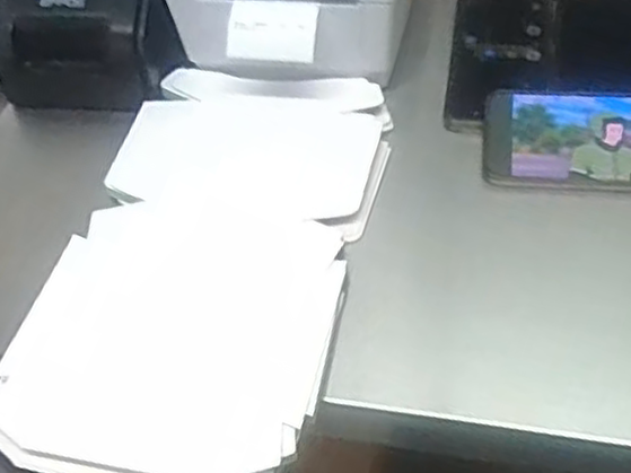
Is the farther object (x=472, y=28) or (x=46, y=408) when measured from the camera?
(x=472, y=28)

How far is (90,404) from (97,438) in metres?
0.021

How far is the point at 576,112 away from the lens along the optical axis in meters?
0.555

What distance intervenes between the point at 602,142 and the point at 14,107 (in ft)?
1.457

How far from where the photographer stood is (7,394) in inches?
17.94

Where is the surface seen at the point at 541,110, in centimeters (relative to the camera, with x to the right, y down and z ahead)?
(15.8, -8.8, 55.9)

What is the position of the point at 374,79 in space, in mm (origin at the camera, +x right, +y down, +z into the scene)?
(45, -119, 609)

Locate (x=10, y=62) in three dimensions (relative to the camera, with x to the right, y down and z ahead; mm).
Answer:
(-233, -133, 627)

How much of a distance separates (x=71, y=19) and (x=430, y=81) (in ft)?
0.942

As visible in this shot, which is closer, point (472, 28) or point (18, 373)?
point (18, 373)

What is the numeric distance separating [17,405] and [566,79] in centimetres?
43.1

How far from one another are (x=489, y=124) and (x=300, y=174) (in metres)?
0.136

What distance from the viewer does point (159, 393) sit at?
1.477ft

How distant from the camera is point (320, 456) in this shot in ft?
3.386

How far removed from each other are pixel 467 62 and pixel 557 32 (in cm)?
8.0

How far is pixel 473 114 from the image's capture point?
0.588m

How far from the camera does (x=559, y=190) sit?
0.536 metres

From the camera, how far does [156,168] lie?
57.5cm

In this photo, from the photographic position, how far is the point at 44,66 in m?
0.623

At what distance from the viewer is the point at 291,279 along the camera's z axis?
0.491m

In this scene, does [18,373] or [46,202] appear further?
[46,202]
